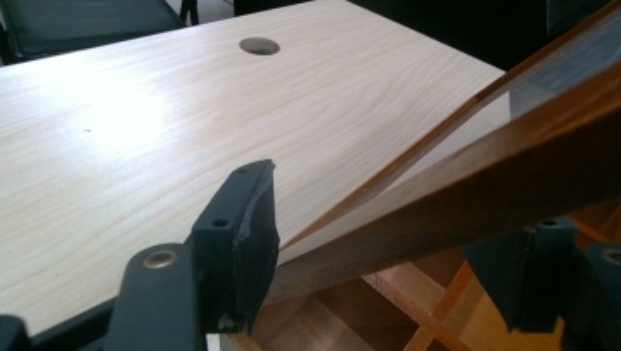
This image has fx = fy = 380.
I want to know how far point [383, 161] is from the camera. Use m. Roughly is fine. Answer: 0.33
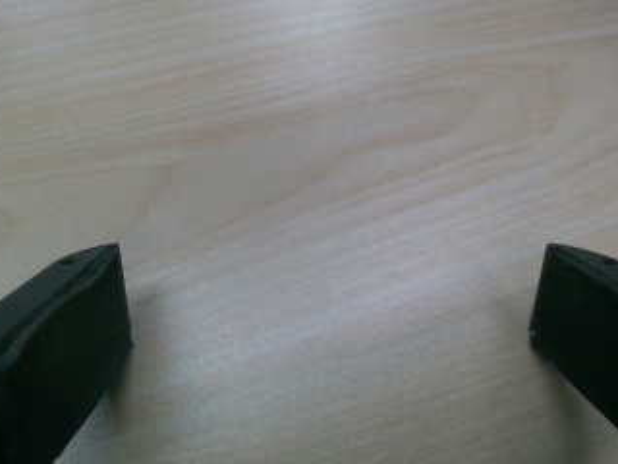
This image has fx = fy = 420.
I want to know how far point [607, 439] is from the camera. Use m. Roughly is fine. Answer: 0.08
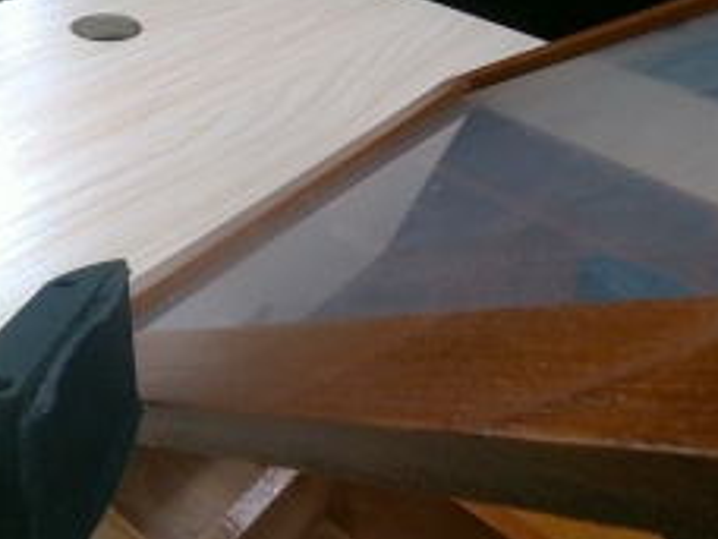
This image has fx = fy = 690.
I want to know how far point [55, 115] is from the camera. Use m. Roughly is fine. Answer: 0.37
